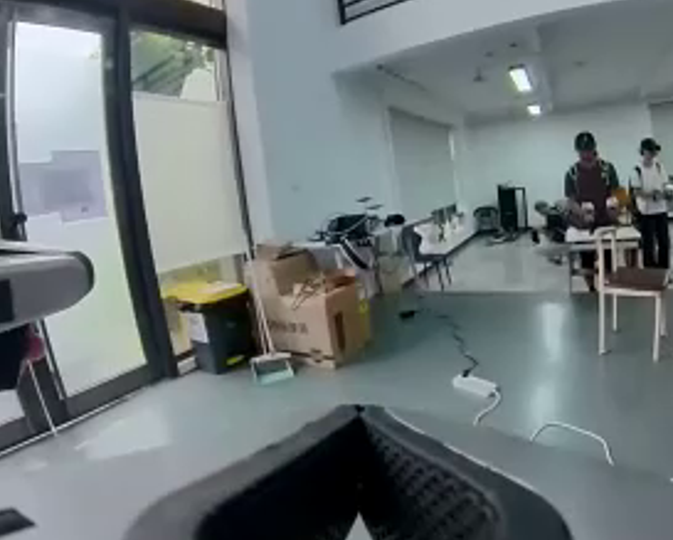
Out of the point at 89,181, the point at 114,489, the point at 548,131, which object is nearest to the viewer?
the point at 114,489

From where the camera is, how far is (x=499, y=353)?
85.41 inches

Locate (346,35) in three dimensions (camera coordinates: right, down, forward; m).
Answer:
(0.069, -2.391, 3.359)

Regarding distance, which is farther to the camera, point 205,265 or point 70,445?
point 205,265

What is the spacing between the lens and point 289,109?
3.064 m

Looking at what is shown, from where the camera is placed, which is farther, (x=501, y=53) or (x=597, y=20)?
(x=501, y=53)

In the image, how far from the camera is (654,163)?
124.18 inches

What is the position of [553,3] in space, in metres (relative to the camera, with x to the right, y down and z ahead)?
(1.755, -2.148, 2.268)

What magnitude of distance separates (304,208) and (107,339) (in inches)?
74.30

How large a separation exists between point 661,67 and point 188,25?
19.896ft

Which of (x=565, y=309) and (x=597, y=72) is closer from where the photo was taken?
(x=565, y=309)

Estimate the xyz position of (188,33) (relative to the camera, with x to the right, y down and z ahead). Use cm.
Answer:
(-118.5, -179.8, 245.9)

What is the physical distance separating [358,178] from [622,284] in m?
2.871

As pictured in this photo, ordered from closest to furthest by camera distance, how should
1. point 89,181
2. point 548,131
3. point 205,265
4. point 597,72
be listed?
point 89,181 < point 205,265 < point 597,72 < point 548,131

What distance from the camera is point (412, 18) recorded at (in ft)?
9.698

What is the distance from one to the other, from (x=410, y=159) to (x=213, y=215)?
12.774ft

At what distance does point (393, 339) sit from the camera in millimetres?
2737

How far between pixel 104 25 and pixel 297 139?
1.758m

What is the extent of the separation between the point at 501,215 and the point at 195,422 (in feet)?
22.270

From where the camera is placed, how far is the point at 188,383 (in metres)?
2.416

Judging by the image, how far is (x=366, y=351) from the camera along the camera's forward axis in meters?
2.590

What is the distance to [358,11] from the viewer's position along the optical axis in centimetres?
337.3

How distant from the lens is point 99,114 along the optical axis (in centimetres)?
205.3
